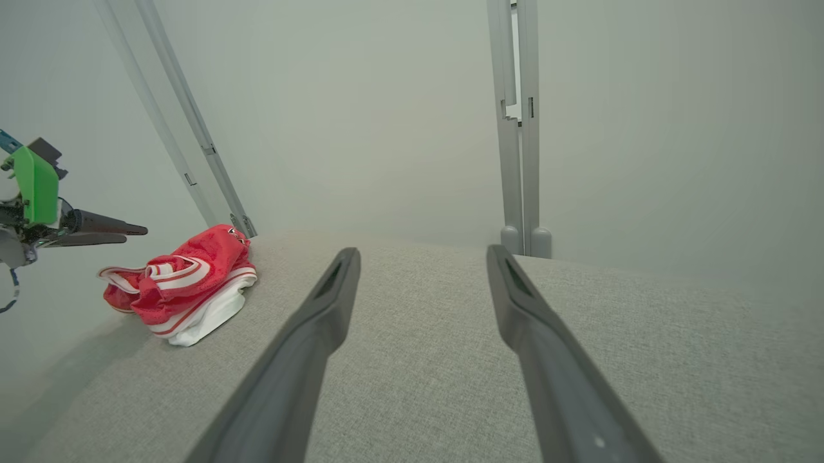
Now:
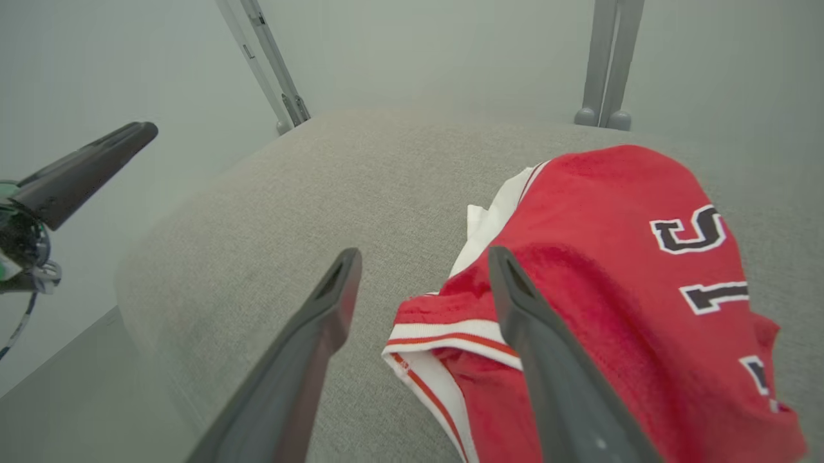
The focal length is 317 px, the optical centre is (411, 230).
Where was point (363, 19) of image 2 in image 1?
[304, 151]
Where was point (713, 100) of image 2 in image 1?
[619, 217]
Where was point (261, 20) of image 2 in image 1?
[213, 150]
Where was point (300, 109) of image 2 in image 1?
[248, 228]
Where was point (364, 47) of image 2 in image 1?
[305, 175]
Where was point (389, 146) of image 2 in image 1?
[289, 283]
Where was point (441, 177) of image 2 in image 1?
hidden
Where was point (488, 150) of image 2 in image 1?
[385, 287]
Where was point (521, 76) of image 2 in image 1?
[447, 199]
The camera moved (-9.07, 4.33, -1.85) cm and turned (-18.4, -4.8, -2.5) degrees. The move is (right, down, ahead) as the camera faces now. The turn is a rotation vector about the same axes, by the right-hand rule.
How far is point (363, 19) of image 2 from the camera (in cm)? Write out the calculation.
In image 1: (304, 151)
Lens distortion: small
With the camera's turn undone = (304, 151) rotated by (18.4, 4.8, 2.5) degrees = (326, 28)
Parallax in x = 326 - 363 = -37 px
Pixels from centre = 326 - 411 = -85 px
Depth = (focal length * move right - pixels from centre * move ahead) / parallax = (317 * (-9.07) - (-85) * (-1.85)) / (-37) = (-2875.19 - 157.25) / (-37) = -3032.44 / (-37) = 82.0 cm
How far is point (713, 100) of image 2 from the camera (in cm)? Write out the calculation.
In image 1: (619, 217)
Lens distortion: too large to triangulate
Depth ~ 52.6 cm
